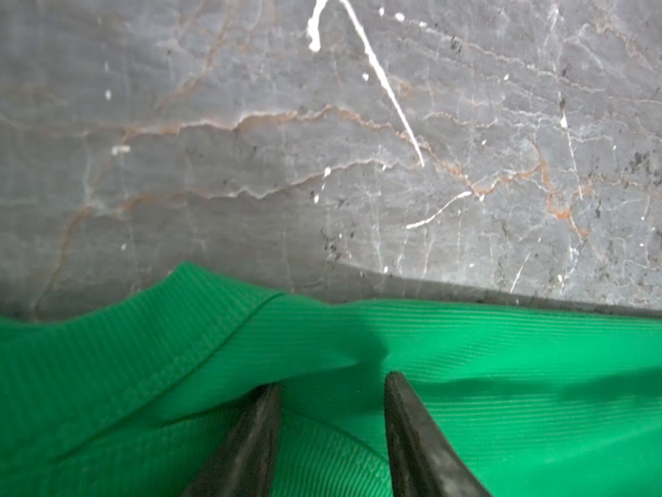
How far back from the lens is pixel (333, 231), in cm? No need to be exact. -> 10 cm
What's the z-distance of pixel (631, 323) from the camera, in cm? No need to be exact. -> 14 cm
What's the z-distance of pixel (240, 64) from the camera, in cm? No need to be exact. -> 9 cm
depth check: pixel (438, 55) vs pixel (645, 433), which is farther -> pixel (645, 433)
